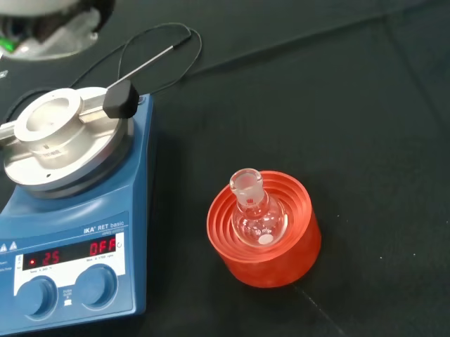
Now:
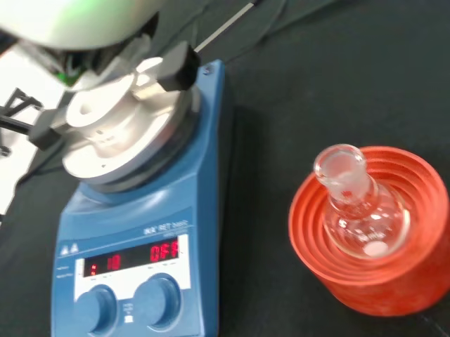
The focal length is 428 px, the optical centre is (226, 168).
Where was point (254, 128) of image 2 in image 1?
[175, 151]
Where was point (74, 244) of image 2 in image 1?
[13, 242]
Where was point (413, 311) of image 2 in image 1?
[288, 284]
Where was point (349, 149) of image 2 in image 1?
[252, 172]
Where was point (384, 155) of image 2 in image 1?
[274, 177]
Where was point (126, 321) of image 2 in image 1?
[66, 304]
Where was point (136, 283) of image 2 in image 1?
[76, 273]
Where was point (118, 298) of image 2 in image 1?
[58, 286]
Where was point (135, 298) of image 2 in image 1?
[76, 285]
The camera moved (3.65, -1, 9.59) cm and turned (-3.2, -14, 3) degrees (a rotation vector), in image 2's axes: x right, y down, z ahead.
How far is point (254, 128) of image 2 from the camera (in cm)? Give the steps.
Same point in image 1: (175, 151)
Lens distortion: small
With the camera's turn undone = (175, 151) rotated by (3.2, 14, -3) degrees = (279, 127)
Shift in x = 279 - 254 = 25 px
Pixels from centre = 279 - 226 = 53 px
Depth = (focal length * move right - pixels from centre * move ahead) / shift = (428 * 3.65 - 53 * 9.59) / 25 = (1562.2 - 508.27) / 25 = 1053.93 / 25 = 42.2 cm
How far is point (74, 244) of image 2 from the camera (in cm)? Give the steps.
Same point in image 1: (13, 242)
Lens distortion: small
With the camera's turn undone = (13, 242) rotated by (3.2, 14, -3) degrees = (136, 220)
Shift in x = 136 - 74 = 62 px
Pixels from centre = 136 - 226 = -90 px
Depth = (focal length * move right - pixels from centre * move ahead) / shift = (428 * 3.65 - (-90) * 9.59) / 62 = (1562.2 - (-863.1)) / 62 = 2425.3 / 62 = 39.1 cm
